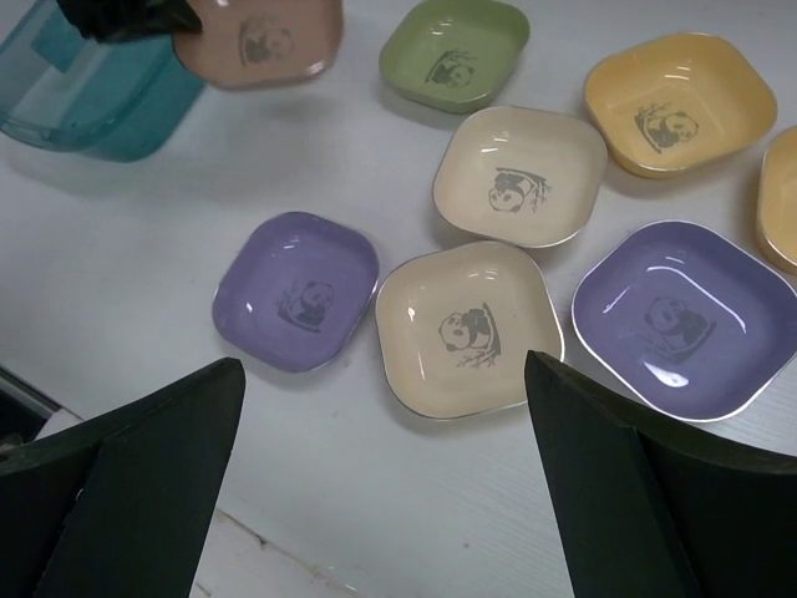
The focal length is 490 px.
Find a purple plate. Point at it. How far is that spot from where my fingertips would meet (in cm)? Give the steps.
Where the fingertips would meet: pixel (383, 366), depth ≈ 14.9 cm
Purple plate: pixel (688, 318), depth ≈ 39.7 cm
Forward = object depth − fingertip depth = 39.7 − 14.9 = 24.8 cm
Right of the fingertips ≈ 23.8 cm
Down from the fingertips ≈ -0.6 cm
Straight-line distance = √(forward² + right² + down²) = √(24.8² + 23.8² + (-0.6)²) = 34.4 cm
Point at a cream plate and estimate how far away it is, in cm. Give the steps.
Location: (463, 312)
Edges: (383, 349), (553, 311)
Size in pixels = √((553 − 383)² + (349 − 311)²) = 174 px
Actual size ≈ 14.5 cm
Distance from the camera = focal length × actual size ÷ size in pixels = 490 × 14.5 ÷ 174 = 40.8 cm
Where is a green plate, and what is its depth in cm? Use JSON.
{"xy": [450, 56], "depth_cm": 55.2}
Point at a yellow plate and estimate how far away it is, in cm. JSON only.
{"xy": [676, 102], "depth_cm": 47.2}
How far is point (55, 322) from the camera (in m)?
0.53
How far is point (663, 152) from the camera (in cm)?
45.7
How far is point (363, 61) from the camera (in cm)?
57.8
